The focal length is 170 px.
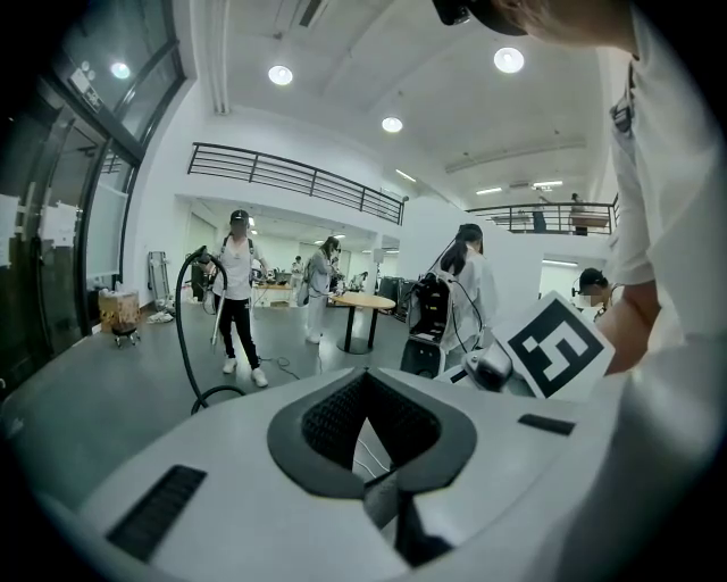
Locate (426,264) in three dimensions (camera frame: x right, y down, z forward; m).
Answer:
(1.799, -0.683, 4.849)

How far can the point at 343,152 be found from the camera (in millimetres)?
4719

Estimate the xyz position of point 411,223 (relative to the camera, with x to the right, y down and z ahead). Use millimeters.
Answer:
(1568, -2166, 5480)

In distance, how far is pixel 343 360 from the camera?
86.90 inches

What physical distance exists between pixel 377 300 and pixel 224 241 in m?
2.061

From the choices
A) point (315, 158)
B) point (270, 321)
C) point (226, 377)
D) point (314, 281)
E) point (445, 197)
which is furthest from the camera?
point (445, 197)

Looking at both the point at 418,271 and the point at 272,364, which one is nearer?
the point at 272,364

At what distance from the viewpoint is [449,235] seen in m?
4.352

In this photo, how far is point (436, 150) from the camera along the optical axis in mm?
5437

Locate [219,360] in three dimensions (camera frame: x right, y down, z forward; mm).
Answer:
(-1692, 856, 1555)

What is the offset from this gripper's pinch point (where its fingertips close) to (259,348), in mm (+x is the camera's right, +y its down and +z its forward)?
(-1471, 792, 1978)

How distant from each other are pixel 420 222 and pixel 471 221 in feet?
5.468

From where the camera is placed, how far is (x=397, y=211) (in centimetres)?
610.4

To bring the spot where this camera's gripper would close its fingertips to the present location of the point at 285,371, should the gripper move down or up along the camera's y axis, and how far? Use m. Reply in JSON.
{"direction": "down", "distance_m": 0.901}

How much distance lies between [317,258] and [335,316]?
2.066 m

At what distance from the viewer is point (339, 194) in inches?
188.85

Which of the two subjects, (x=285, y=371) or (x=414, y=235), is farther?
(x=414, y=235)

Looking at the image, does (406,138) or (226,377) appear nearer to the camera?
(226,377)

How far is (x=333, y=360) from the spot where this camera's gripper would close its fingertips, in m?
2.287

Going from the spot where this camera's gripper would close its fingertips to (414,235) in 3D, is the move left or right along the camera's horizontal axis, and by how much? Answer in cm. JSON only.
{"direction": "right", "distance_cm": 158.6}

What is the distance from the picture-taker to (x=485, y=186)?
6.979 metres

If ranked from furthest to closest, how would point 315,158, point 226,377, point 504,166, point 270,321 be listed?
point 504,166
point 315,158
point 270,321
point 226,377

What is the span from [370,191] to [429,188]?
3683 millimetres

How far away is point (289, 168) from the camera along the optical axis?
377.9cm

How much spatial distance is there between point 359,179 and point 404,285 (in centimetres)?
382.4

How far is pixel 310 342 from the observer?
102.04 inches

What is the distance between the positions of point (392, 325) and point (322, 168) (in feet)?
15.911
